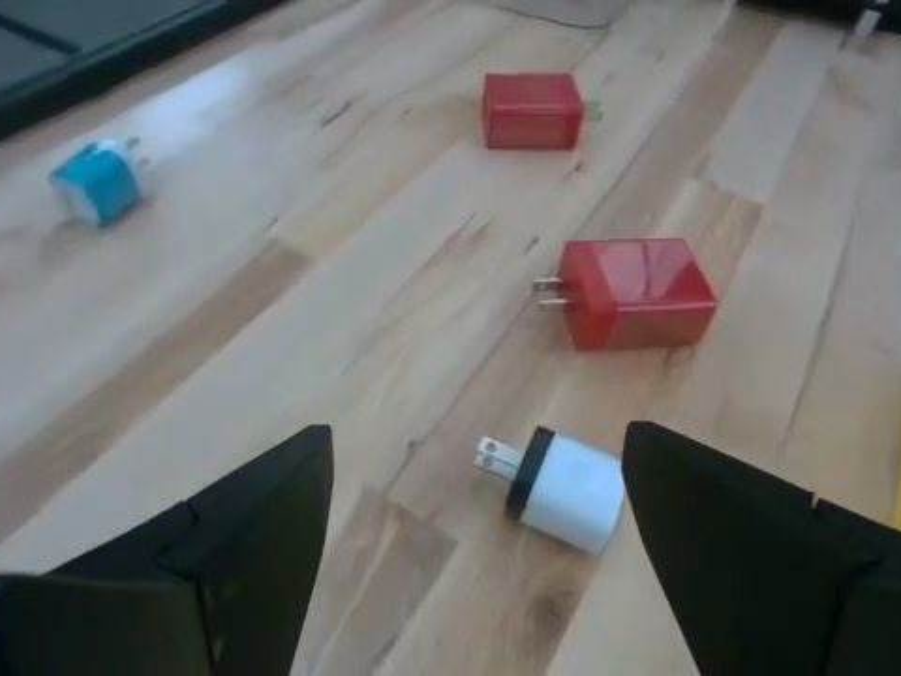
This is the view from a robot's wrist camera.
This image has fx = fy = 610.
Prompt: Please say distance from gripper finger tip until the small blue plug at (100, 183). (Unit: inches)
Response: 11.1

Prompt: Say the move that gets the fingers lined up with the red block at (532, 109). (Unit: inches)
Response: right by 1.9 / up by 2.5

Prompt: Should the hand be moved left or right to match up with the red plug at (635, 291)?
Response: right

Prompt: How far forward is the red block at (532, 109), measured from the fingertips along where the gripper points? (Unit: inches)
Response: 11.2

Prompt: For the TCP to reach the white plug at (567, 491), what translation is needed in the TCP frame? (Unit: inches)
Response: right by 1.3 / down by 2.3 / forward by 2.9

Prompt: Compute the distance along the gripper's forward axis from the finger tips to the red plug at (635, 291). (Unit: inches)
Response: 6.1

